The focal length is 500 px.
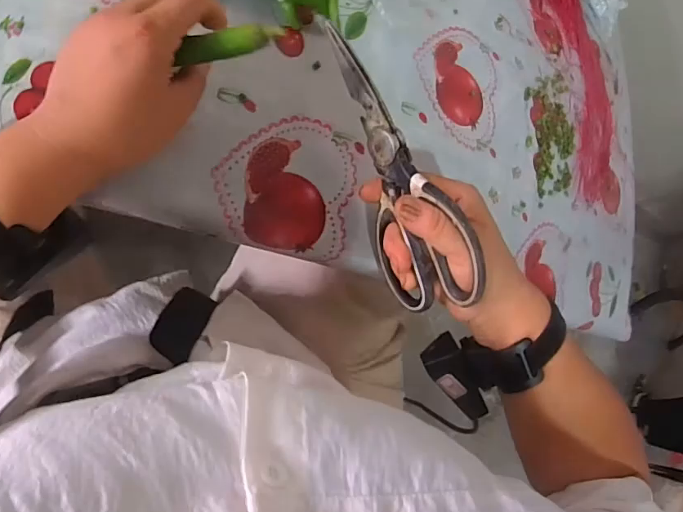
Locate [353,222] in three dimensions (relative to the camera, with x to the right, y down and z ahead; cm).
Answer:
(0.9, -2.4, 36.6)

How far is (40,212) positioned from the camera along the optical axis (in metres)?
0.21

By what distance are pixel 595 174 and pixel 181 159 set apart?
504 mm

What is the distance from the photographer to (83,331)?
336 mm

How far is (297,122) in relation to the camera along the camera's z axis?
1.126 feet

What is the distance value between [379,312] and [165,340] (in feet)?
0.74

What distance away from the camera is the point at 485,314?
0.34m

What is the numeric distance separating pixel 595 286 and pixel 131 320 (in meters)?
0.52

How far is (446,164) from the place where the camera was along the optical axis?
0.42 metres

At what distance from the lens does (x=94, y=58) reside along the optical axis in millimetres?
207

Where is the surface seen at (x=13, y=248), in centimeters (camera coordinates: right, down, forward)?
(-16.1, -0.2, 21.1)

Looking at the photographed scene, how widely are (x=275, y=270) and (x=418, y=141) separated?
0.17 m

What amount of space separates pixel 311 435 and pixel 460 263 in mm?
153

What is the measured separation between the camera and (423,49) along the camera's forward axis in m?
0.41

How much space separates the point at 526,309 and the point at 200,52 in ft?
0.84

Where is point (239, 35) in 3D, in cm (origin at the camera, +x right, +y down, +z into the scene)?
(-4.7, -11.1, 23.2)

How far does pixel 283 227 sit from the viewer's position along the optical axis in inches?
13.13

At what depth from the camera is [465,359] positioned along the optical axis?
35.5 centimetres
